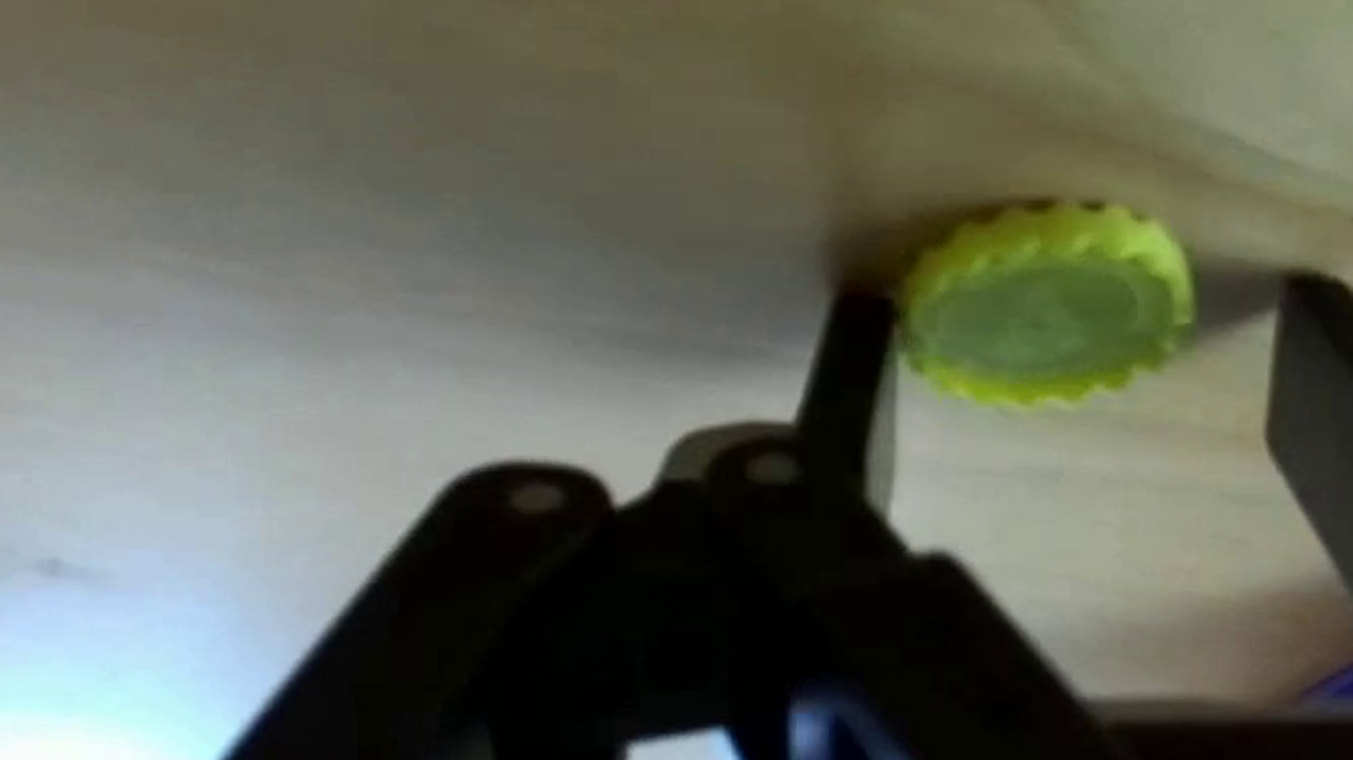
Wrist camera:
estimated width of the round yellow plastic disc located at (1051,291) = 3.1 centimetres
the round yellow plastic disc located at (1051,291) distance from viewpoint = 15.4 centimetres
